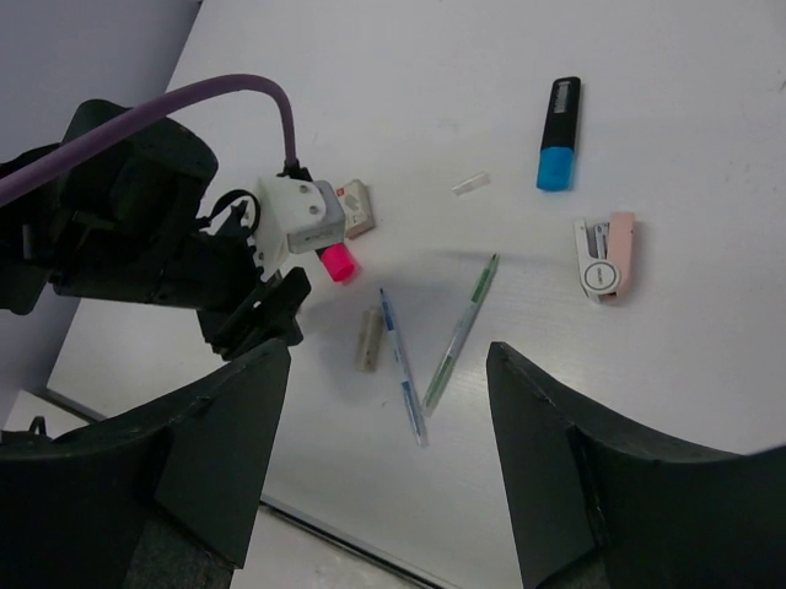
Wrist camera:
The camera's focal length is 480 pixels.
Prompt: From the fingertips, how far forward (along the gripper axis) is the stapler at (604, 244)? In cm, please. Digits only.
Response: 16.7

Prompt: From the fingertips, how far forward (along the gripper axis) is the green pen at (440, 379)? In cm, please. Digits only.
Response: 11.7

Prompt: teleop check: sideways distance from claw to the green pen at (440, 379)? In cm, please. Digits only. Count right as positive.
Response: 3.5

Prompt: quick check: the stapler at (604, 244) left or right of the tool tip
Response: right

